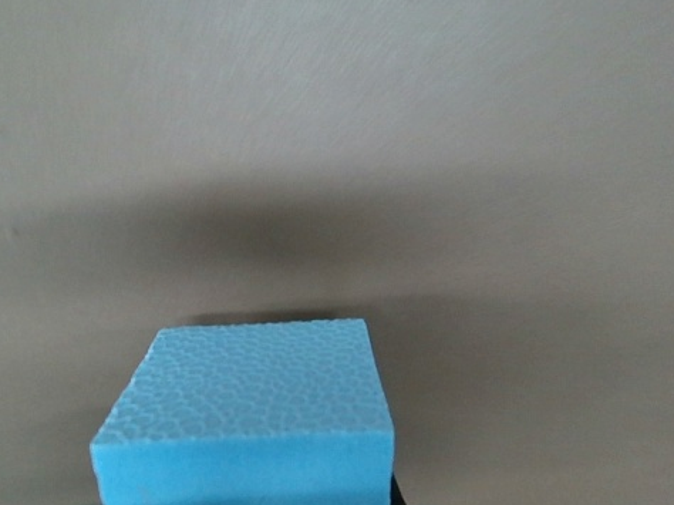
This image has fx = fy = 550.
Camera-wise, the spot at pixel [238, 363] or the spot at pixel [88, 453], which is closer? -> the spot at pixel [238, 363]
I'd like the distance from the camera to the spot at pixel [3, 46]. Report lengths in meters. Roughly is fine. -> 0.15 meters
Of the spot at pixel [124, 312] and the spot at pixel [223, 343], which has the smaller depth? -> the spot at pixel [223, 343]
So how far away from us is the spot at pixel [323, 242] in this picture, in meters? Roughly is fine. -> 0.17 meters
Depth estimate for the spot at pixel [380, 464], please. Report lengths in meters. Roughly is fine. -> 0.11 meters
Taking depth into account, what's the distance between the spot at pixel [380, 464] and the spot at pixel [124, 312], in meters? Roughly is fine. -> 0.10 meters
